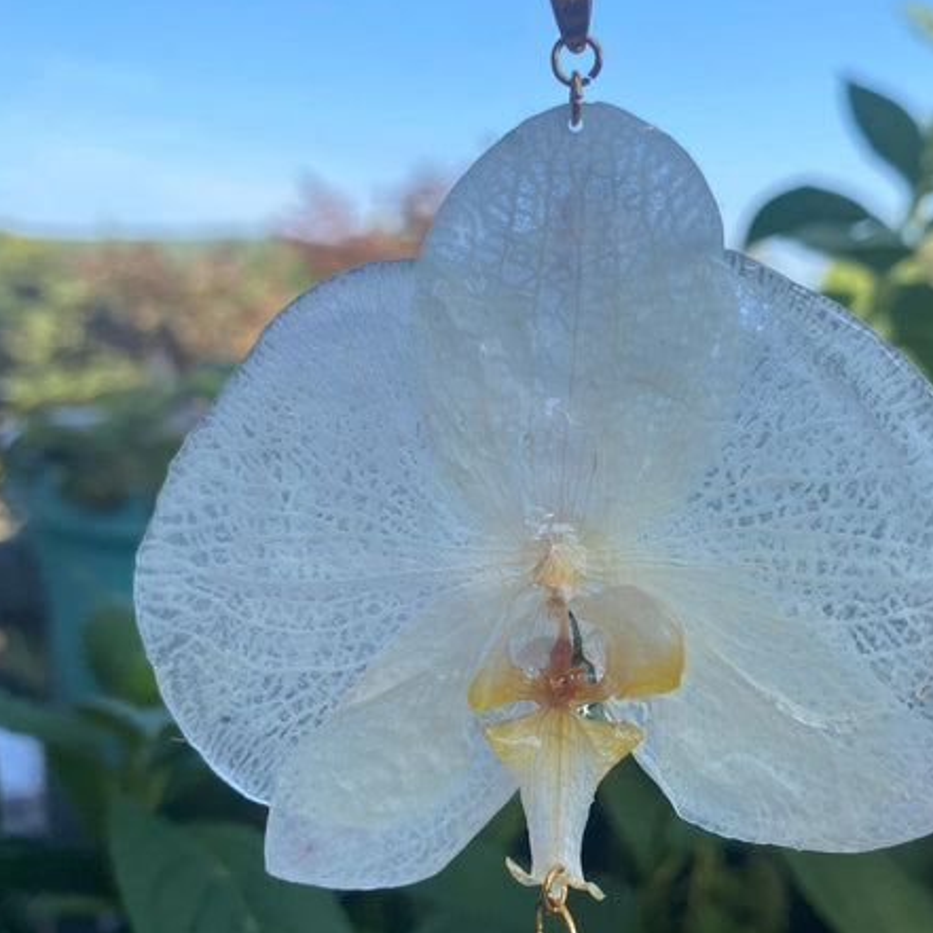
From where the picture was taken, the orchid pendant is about 5.8 in away.
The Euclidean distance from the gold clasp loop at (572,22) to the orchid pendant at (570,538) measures 1.8 in.
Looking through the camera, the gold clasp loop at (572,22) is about 5.6 in away.
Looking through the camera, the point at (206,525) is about 5.6 in away.
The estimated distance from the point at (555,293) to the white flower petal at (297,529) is 1.2 in.
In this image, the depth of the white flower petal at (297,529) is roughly 5.8 in.
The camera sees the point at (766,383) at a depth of 5.5 in.
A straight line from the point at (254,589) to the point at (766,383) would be 2.0 in long.
